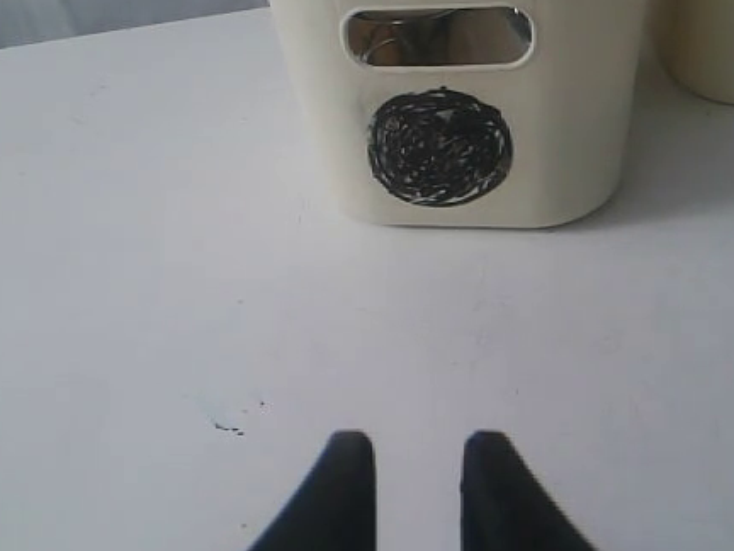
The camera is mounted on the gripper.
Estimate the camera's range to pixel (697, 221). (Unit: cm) About 40.7 centimetres.
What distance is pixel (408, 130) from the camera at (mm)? About 382 millimetres.
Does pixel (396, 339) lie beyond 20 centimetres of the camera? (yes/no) Yes.
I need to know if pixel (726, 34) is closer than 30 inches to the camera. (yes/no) Yes.
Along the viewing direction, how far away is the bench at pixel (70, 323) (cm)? About 40.7 centimetres.
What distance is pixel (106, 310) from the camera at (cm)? About 41.2 centimetres.
